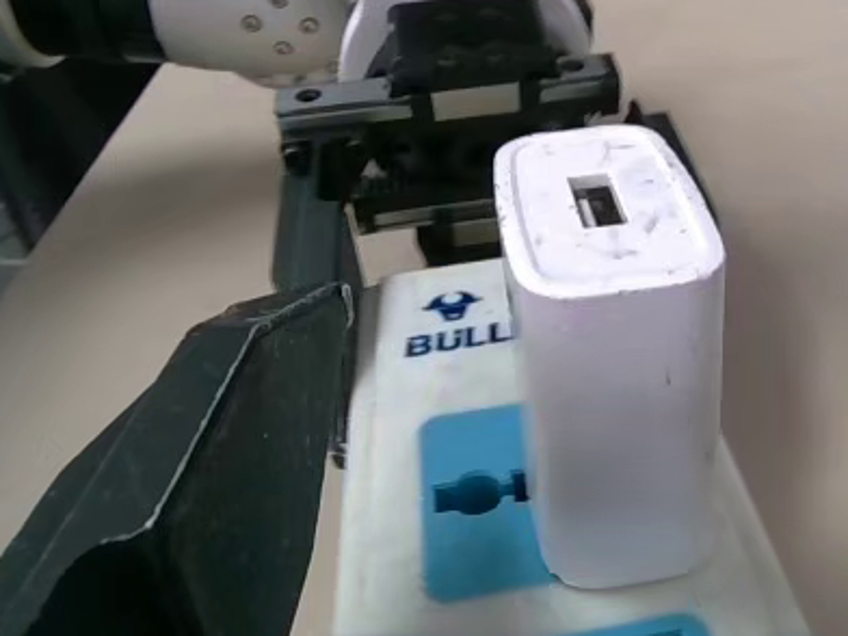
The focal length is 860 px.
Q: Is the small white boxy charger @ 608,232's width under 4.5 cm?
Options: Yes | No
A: Yes
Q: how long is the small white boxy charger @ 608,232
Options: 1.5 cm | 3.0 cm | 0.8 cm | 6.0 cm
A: 6.0 cm
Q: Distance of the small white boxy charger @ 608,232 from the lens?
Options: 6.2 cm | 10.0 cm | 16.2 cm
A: 10.0 cm
